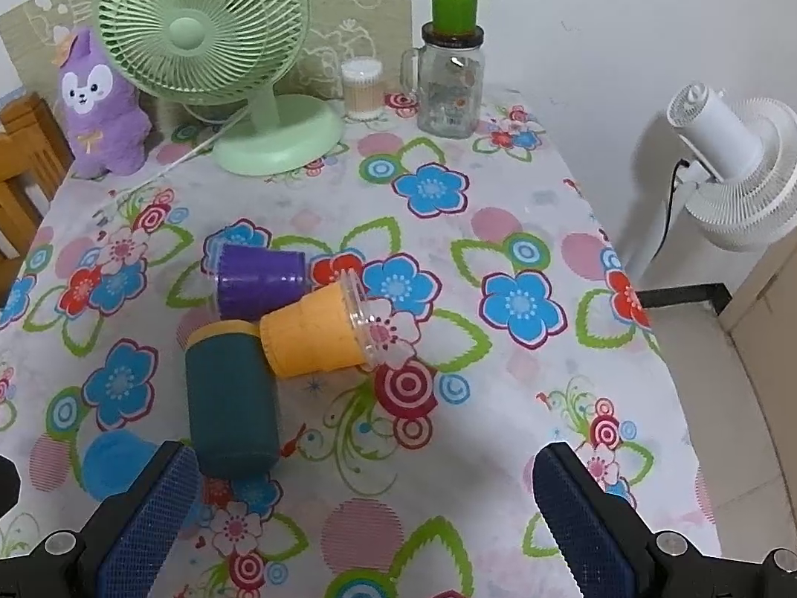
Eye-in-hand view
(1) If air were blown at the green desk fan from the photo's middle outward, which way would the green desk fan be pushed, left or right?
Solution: Left
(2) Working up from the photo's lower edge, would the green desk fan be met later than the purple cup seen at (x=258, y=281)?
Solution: Yes
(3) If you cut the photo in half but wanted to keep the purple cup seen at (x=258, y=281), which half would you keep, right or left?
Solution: Left
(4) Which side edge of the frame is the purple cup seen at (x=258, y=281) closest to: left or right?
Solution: Left
